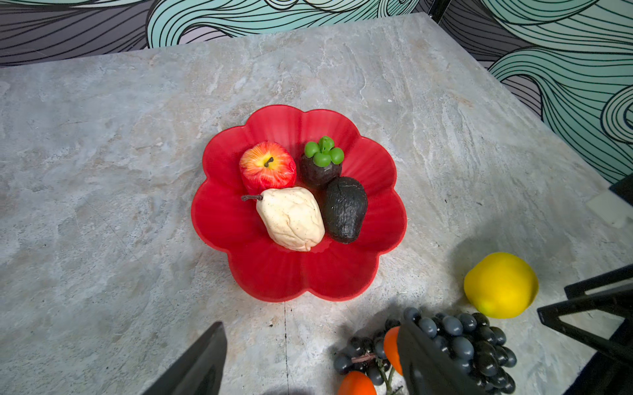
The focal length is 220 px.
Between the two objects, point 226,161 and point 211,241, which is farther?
point 226,161

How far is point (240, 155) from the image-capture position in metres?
0.296

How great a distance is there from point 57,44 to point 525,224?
0.813 m

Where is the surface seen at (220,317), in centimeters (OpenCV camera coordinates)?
(-10.0, 11.7, 24.1)

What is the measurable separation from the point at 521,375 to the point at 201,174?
465 mm

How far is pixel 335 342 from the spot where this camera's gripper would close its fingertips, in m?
0.182

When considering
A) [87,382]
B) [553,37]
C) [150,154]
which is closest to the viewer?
[87,382]

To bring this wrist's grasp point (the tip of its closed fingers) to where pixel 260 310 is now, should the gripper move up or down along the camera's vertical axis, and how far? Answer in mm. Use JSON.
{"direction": "down", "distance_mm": 62}

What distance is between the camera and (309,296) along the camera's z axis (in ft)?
0.865

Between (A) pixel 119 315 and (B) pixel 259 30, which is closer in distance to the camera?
(A) pixel 119 315

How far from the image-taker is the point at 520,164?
1.359ft

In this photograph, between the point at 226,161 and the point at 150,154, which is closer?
the point at 226,161

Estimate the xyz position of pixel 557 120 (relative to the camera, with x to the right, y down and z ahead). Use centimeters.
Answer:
(57.3, -18.0, 51.6)

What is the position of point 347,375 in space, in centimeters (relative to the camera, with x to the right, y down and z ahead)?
(3.5, 15.9, 21.9)

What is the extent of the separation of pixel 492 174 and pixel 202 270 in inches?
19.04

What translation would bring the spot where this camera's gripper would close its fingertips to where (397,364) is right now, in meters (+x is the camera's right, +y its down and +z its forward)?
(0.075, 0.079, 0.097)

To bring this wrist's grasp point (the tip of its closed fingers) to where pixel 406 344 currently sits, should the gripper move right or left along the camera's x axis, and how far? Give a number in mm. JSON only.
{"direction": "right", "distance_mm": 38}

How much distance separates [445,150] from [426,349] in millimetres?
409

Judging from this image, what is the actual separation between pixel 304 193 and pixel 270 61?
1.068ft

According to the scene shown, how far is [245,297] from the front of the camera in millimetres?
254

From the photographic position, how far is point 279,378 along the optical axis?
0.744 feet

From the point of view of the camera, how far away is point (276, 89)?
0.407m

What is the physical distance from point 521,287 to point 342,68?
1.452 feet

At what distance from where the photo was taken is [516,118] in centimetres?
47.2

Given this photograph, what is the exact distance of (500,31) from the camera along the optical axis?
55.4 centimetres

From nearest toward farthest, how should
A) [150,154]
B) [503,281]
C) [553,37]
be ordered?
[503,281], [150,154], [553,37]

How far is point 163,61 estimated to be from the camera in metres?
0.394
